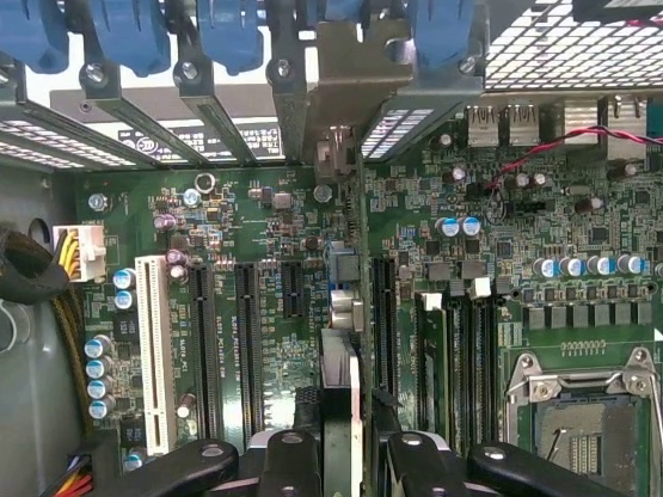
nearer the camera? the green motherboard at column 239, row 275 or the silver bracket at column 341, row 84 the silver bracket
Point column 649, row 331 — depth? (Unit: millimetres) 225mm
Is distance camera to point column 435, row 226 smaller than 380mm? yes
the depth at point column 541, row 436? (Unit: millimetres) 222mm
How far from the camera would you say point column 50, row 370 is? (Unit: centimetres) 19.2cm
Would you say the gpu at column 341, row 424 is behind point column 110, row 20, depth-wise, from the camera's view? yes
